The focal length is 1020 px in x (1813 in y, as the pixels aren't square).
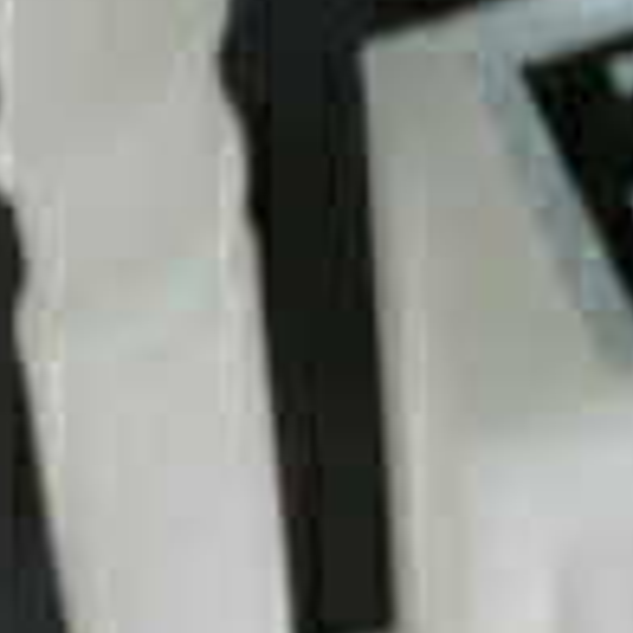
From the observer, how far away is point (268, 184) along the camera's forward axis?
4.92 inches

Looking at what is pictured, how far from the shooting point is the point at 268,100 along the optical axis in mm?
122

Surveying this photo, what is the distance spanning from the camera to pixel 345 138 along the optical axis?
125 mm

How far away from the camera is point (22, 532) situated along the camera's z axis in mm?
132
